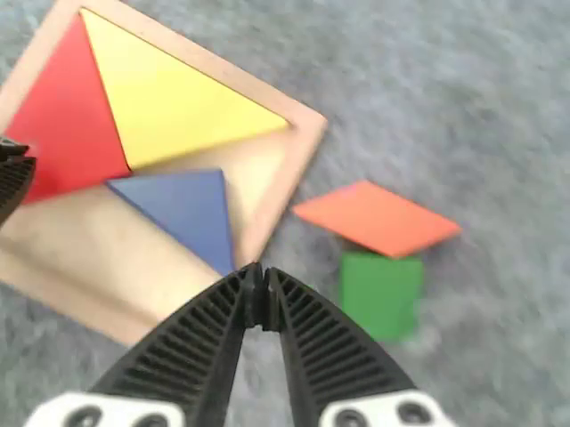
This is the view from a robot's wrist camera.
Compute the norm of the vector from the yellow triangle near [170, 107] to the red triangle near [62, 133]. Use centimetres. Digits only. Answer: 4.4
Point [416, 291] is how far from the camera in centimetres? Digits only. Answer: 17.4
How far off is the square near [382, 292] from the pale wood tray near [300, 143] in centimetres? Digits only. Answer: 7.3
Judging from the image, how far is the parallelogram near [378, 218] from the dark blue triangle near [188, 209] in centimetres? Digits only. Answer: 8.1
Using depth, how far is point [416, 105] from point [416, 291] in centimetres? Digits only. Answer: 8.6
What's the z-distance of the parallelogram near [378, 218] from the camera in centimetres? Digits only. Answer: 17.4
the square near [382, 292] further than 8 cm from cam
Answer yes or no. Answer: yes
